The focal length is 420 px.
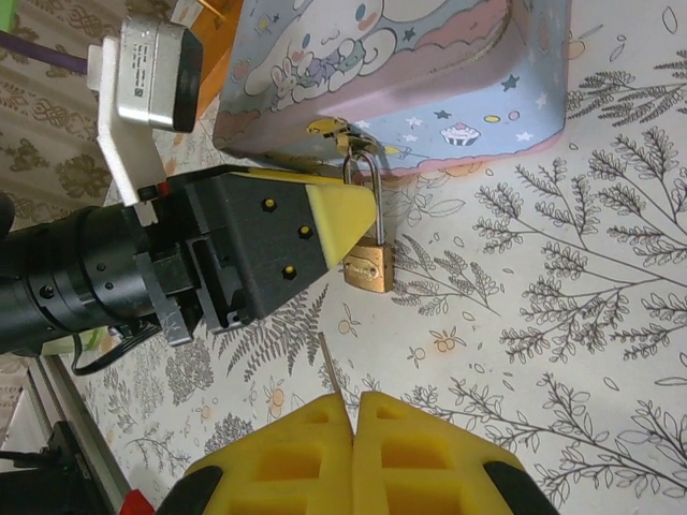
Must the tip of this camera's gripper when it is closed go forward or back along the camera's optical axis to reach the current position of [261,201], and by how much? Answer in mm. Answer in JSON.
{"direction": "forward", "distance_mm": 68}

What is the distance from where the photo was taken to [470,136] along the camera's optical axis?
18.2 centimetres

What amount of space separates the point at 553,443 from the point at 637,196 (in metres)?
0.100

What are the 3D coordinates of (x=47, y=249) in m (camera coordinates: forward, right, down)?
(0.177, -0.128, -0.003)

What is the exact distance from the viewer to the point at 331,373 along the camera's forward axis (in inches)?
9.40

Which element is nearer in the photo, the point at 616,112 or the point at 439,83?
the point at 439,83

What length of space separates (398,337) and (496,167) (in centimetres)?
9.7

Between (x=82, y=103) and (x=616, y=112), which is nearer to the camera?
(x=616, y=112)

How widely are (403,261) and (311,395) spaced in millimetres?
95

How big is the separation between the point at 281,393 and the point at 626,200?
20.9 centimetres

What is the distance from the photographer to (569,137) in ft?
0.600

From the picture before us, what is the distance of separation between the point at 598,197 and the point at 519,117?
0.047 meters

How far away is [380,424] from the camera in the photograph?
0.076m

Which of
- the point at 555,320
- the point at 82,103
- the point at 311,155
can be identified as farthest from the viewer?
the point at 82,103

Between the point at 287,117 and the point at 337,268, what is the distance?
0.096 m

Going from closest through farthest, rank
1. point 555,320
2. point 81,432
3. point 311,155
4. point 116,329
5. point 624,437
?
1. point 624,437
2. point 555,320
3. point 116,329
4. point 311,155
5. point 81,432

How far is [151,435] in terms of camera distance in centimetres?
35.2

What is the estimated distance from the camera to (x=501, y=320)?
183 millimetres

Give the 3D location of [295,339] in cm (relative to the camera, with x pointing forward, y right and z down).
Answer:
(26.5, -3.2, 5.2)

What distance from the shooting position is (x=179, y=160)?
0.452 metres

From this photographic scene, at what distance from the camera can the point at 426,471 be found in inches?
2.40

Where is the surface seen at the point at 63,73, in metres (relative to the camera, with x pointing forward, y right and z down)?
(0.595, -0.407, -0.264)

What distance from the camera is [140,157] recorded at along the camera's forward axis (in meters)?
0.167

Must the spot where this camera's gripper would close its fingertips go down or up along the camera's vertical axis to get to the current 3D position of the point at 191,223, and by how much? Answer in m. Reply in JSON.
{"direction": "up", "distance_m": 0.049}

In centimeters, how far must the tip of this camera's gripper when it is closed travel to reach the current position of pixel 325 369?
15.3

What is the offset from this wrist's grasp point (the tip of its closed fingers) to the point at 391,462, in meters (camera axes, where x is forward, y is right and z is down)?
(-0.020, 0.007, 0.001)

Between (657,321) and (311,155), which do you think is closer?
(657,321)
